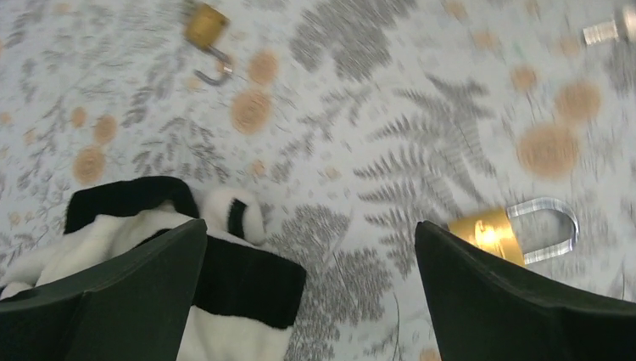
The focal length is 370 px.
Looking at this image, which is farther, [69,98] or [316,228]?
[69,98]

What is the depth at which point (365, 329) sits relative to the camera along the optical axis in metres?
0.279

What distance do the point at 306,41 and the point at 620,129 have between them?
245mm

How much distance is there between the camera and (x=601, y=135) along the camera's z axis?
0.251m

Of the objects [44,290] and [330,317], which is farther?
[330,317]

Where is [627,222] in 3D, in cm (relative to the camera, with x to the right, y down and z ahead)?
(20.6, 2.8, 24.1)

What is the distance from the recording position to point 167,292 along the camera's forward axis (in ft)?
0.368

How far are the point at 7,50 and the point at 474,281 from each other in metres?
0.553

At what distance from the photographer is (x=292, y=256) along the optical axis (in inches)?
11.84

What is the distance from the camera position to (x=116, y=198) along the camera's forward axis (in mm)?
284

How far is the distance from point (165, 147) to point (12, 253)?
21.6 centimetres

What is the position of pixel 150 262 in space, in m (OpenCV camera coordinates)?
(-0.046, 0.023, 0.101)

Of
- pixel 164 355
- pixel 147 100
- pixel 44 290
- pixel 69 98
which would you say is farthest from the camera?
pixel 69 98

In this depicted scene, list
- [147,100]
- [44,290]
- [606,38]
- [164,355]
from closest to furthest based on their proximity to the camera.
1. [44,290]
2. [164,355]
3. [606,38]
4. [147,100]

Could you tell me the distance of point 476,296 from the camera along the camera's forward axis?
0.095 metres

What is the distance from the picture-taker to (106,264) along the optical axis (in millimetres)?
97

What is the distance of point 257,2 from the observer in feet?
1.111

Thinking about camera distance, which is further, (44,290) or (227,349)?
(227,349)

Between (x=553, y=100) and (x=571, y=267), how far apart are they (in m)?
0.118

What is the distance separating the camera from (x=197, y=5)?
0.357m

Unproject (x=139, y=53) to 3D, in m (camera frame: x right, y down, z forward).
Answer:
(-0.182, -0.129, 0.369)

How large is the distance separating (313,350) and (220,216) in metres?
0.128

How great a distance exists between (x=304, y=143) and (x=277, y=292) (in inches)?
4.83
